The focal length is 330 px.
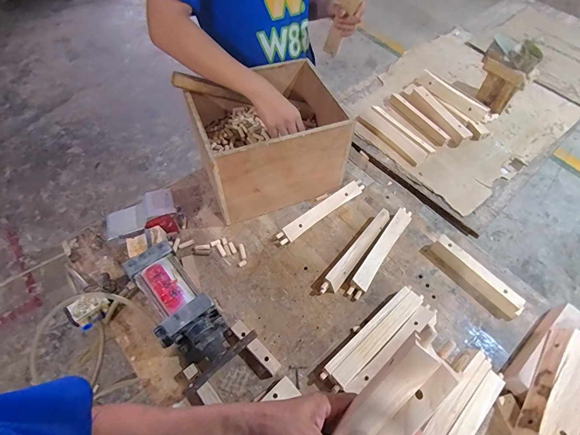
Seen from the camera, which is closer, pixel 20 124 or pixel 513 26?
pixel 513 26

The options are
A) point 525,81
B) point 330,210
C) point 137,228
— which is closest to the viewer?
point 137,228

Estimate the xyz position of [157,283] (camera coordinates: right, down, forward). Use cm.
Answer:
(-25.2, 12.6, 65.5)

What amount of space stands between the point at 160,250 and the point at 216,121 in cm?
37.4

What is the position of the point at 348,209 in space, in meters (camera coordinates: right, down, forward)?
(0.159, -0.022, 0.877)

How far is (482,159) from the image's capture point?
96.9 cm

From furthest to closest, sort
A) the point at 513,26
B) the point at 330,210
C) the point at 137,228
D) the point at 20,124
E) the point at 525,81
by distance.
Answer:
the point at 20,124
the point at 513,26
the point at 525,81
the point at 330,210
the point at 137,228

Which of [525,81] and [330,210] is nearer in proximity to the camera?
[330,210]

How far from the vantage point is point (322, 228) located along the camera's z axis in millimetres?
839

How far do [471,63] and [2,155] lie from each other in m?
2.43

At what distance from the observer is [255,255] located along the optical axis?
792 mm

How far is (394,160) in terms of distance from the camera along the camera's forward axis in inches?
38.00

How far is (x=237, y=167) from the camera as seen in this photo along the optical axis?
68.6 centimetres

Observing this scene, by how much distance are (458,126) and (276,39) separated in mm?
602

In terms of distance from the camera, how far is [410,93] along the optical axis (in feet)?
3.58

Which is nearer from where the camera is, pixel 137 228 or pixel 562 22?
pixel 137 228

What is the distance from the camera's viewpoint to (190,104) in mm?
723

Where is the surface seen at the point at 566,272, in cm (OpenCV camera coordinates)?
(146.1, 28.9, 165.3)

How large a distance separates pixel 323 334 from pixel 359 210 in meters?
0.35

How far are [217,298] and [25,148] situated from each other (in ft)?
6.67

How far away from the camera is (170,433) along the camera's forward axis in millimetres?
399

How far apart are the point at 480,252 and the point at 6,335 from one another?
1.85 m

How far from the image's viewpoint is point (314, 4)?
90.4cm
